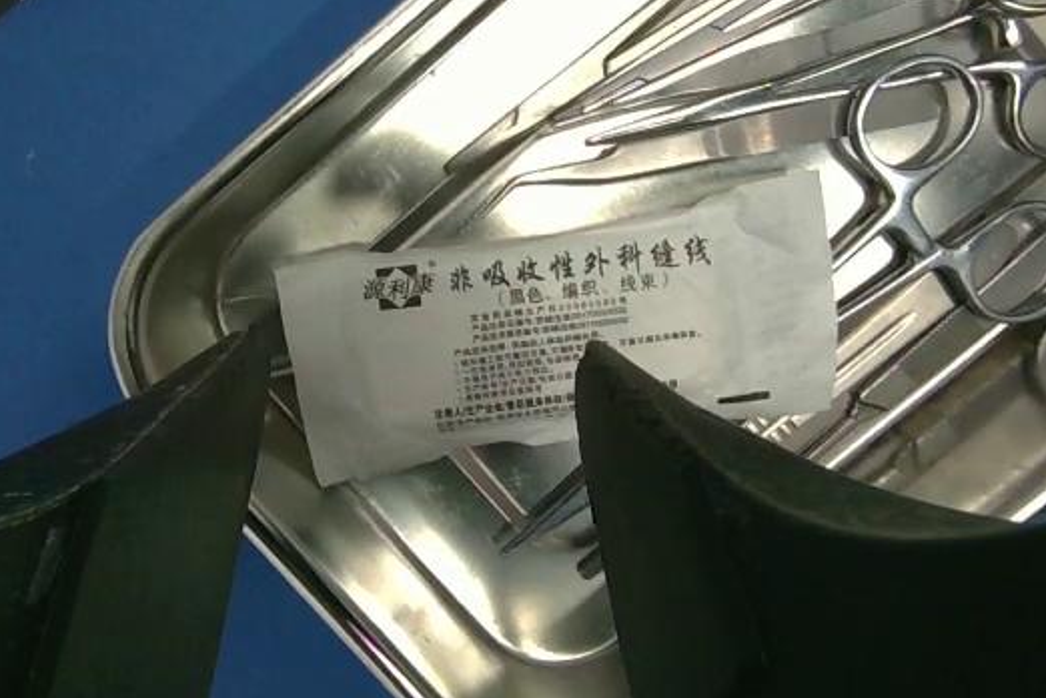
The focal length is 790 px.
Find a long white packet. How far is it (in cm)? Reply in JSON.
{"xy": [433, 352], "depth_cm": 17.9}
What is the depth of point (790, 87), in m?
0.185
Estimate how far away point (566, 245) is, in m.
0.176
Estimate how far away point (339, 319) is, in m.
0.179
